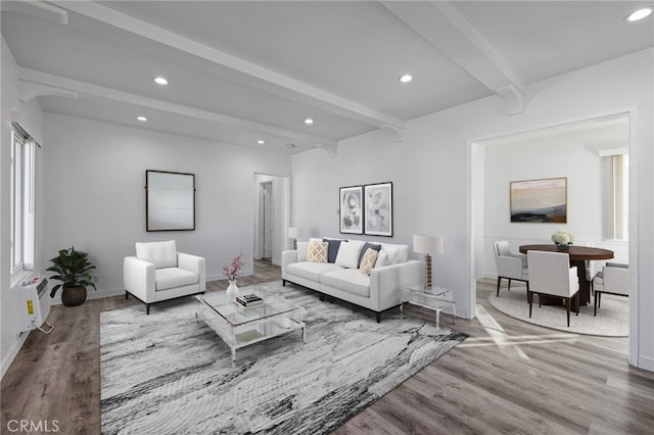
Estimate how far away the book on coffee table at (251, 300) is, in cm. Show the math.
Edge pixels: (237, 302), (262, 297)
True span: about 27.9 cm
Apparent span = sqrt((262 - 237)^2 + (302 - 297)^2) = 25 px
Focal length: about 300 px
Distance from the camera = focal length * true span / apparent span = 300 * 27.9 / 25 = 334.8 cm
